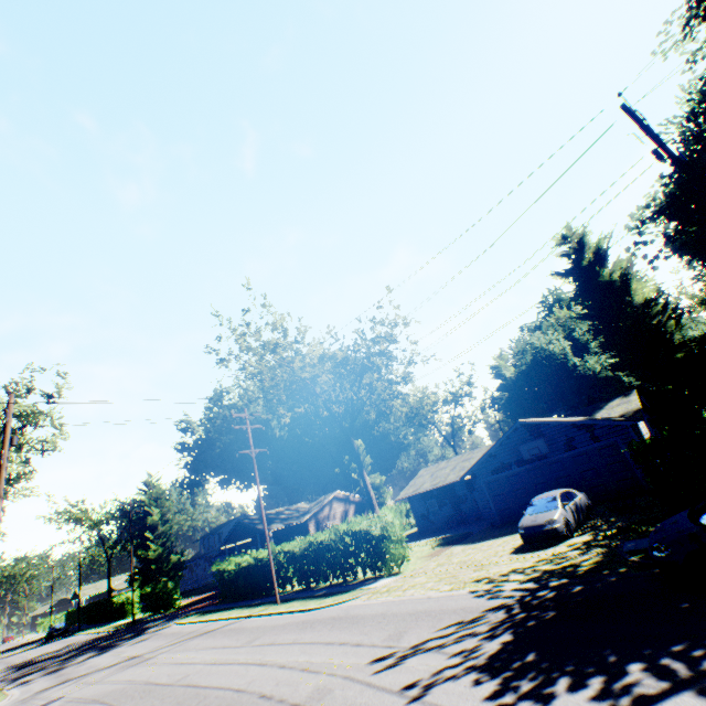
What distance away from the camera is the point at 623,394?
27828 mm

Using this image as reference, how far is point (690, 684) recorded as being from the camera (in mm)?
4766

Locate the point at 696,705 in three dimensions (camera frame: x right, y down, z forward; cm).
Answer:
(429, 440, 440)

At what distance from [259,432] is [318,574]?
4507 cm

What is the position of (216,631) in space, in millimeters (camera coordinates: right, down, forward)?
(-7188, 14696, 18625)

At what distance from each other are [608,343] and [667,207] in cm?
1270

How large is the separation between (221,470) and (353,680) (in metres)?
66.1

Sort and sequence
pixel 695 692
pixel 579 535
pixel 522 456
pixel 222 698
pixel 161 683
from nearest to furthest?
pixel 695 692 → pixel 222 698 → pixel 161 683 → pixel 579 535 → pixel 522 456

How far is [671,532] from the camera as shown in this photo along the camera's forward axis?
780 cm

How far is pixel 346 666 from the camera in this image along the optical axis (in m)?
8.89

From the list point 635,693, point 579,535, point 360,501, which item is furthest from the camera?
point 360,501

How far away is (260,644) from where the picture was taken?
13.4 metres

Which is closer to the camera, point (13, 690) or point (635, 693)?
point (635, 693)

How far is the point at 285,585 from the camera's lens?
23328mm

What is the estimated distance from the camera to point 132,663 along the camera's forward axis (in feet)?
57.0

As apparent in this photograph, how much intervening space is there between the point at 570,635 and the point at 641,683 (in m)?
2.06

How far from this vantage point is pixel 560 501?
1565cm

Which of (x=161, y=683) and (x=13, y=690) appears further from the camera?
(x=13, y=690)

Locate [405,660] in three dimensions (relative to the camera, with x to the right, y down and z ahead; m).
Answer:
(1.22, 7.15, 8.22)

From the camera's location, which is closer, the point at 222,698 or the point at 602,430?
the point at 222,698

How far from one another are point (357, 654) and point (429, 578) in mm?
6517

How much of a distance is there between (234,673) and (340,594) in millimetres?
7304

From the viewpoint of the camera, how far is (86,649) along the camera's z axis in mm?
28172
